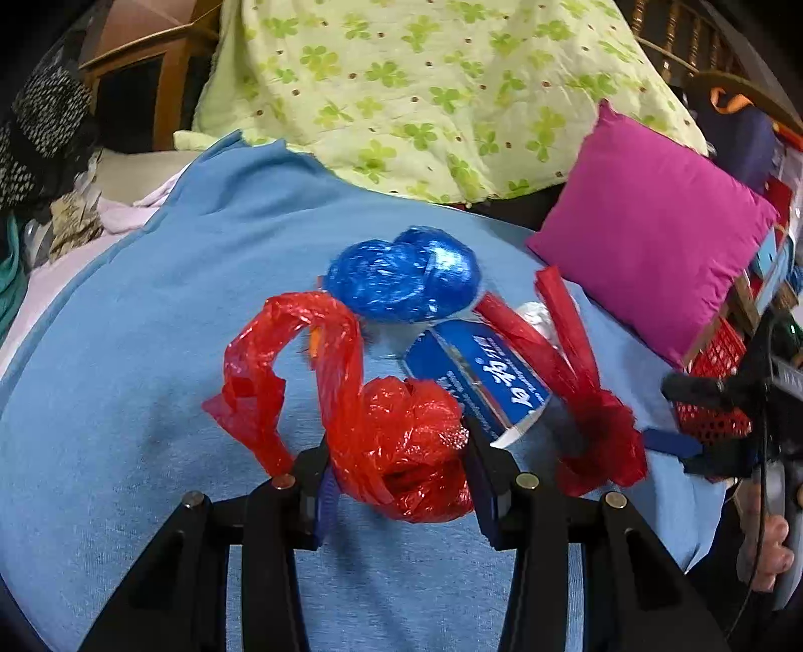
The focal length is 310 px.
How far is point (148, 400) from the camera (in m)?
0.15
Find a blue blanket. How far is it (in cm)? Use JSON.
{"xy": [151, 326], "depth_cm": 19.7}
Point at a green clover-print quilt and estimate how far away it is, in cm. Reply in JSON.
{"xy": [427, 91], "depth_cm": 68.9}
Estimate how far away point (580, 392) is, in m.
0.18
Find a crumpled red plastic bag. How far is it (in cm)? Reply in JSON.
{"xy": [402, 442], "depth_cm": 9.5}
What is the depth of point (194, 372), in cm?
18.3
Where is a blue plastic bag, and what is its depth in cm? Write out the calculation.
Pixel: (402, 276)
Endpoints: (390, 240), (414, 323)
Apparent size = √((414 - 390)² + (323 - 240)²) = 86 px
True size ≈ 5.5 cm
Distance = focal length × true size / apparent size = 310 × 5.5 / 86 = 19.8 cm
